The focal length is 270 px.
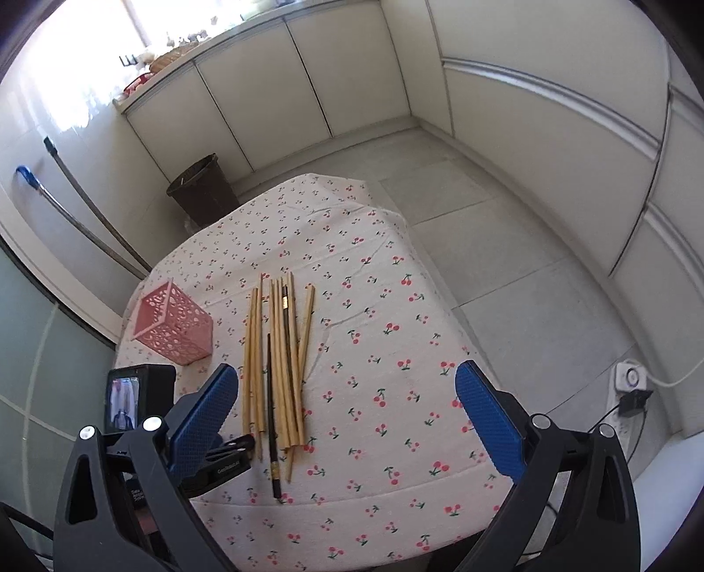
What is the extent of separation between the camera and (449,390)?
229 millimetres

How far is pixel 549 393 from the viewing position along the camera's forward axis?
0.385m

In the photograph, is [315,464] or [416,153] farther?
[416,153]

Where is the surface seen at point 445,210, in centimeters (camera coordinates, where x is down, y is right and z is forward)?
(-23.6, 29.0, 74.4)

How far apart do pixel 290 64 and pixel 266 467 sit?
1249mm

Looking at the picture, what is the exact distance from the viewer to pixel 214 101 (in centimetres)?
83.0

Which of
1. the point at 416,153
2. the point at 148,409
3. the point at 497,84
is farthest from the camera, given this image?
the point at 416,153

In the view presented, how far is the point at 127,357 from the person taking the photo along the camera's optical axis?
405 mm

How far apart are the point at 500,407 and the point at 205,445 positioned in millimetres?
102

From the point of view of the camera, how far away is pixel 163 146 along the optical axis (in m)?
0.892

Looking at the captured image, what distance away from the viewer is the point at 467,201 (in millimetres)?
742

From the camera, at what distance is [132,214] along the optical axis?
752mm

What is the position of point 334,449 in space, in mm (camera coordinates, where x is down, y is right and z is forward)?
(152, -13, 228)

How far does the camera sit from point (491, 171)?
76.2 cm

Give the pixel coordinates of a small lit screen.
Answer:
(124, 401)

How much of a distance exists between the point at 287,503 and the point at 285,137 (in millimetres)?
1258

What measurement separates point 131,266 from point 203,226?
462 millimetres

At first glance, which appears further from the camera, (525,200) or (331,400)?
(525,200)
